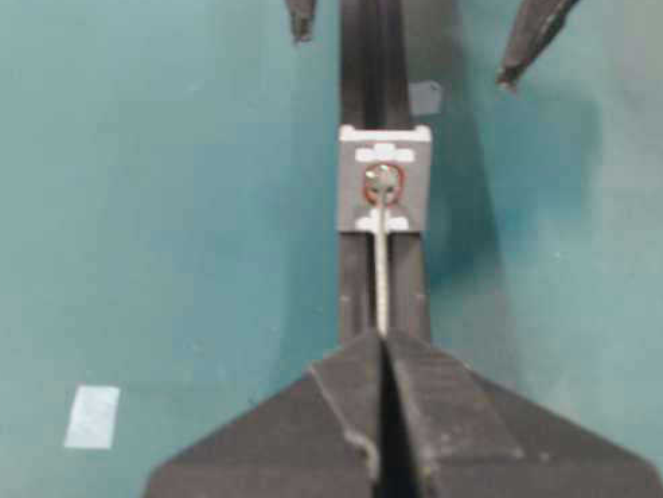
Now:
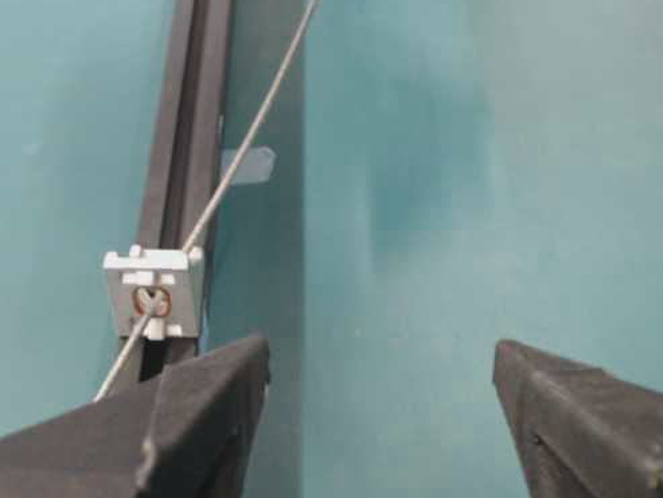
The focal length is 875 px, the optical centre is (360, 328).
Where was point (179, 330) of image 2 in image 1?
[405, 223]
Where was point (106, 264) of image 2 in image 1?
[343, 136]
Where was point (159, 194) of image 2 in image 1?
[356, 99]
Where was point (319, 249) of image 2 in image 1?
[505, 175]
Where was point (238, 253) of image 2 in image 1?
hidden
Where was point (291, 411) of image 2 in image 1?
[502, 331]
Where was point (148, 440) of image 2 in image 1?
on the gripper
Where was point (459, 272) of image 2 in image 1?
[659, 194]
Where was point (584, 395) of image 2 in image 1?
on the gripper
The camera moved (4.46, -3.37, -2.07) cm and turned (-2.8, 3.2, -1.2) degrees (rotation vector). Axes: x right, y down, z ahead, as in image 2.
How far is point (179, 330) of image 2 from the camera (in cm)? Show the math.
Match in image 1: (405, 223)
Lens distortion: small
Corrected for the turn = (405, 223) rotated by (2.8, -3.2, 1.2) degrees = (359, 180)
Parallax in x = 359 − 179 = 180 px
Pixels from centre = 359 − 360 = -1 px
Depth = (focal length × move right − pixels from centre × move ahead) ÷ parallax = (875 × 4.46 − (-1) × (-2.07)) ÷ 180 = (3902.5 − 2.07) ÷ 180 = 3900.43 ÷ 180 = 21.7 cm
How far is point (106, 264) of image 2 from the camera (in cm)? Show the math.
Match in image 1: (343, 136)
Lens distortion: small
Corrected for the turn = (343, 136) rotated by (2.8, -3.2, 1.2) degrees = (298, 89)
Parallax in x = 298 − 106 = 192 px
Pixels from centre = 298 − 360 = -62 px
Depth = (focal length × move right − pixels from centre × move ahead) ÷ parallax = (875 × 4.46 − (-62) × (-2.07)) ÷ 192 = (3902.5 − 128.34) ÷ 192 = 3774.16 ÷ 192 = 19.7 cm
